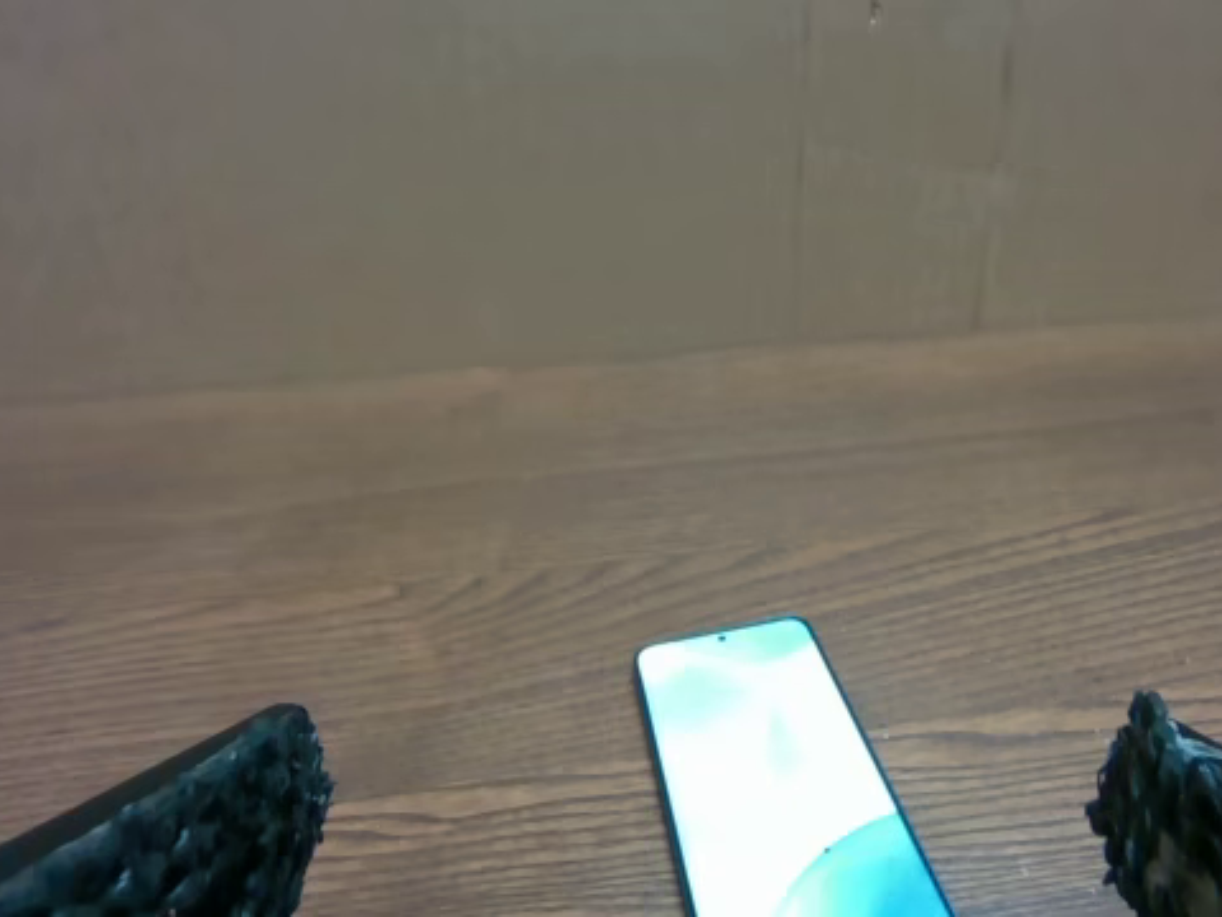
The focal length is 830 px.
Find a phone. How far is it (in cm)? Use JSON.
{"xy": [790, 831], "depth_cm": 26.8}
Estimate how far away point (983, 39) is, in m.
0.56
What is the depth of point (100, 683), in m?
0.34
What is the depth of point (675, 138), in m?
0.56
